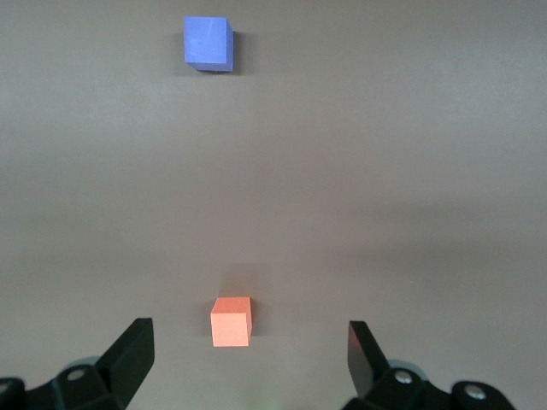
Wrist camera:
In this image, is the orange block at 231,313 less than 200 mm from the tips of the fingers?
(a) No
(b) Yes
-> a
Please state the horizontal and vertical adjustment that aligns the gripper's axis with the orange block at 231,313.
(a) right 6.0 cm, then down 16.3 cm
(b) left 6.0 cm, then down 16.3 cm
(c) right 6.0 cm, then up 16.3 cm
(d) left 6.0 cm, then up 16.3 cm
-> b
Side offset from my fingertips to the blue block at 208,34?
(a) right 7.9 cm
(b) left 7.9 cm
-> b
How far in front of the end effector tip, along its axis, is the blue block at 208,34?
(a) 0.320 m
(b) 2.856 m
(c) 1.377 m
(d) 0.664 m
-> a
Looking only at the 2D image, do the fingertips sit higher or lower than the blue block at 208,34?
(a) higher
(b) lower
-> b
